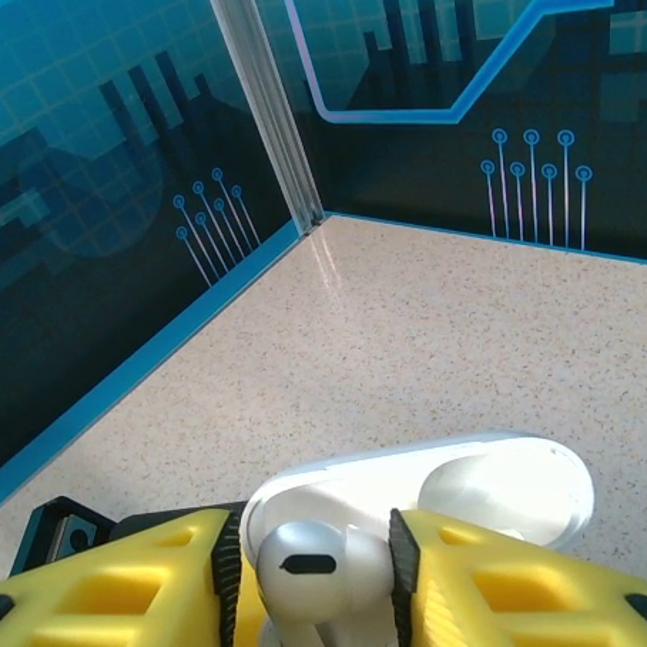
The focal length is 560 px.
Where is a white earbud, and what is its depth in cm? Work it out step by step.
Position in the image: (321, 573)
Edge pixels: (261, 593), (389, 593)
Size in the image = 389 - 261 = 128 px
Physical size ≈ 2.0 cm
Depth = focal length × physical size / size in the image = 560 × 2.0 / 128 = 8.8 cm
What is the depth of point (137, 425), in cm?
63.7
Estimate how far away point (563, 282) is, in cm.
59.9
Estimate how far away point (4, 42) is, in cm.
57.3
